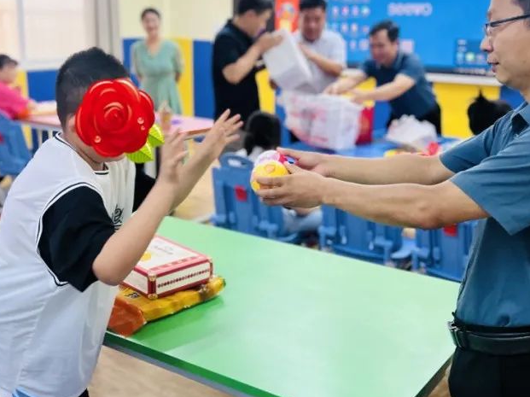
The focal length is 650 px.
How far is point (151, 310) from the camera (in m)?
1.551
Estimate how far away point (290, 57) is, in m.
3.684
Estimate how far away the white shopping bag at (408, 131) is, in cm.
364.6
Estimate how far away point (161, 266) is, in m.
1.614
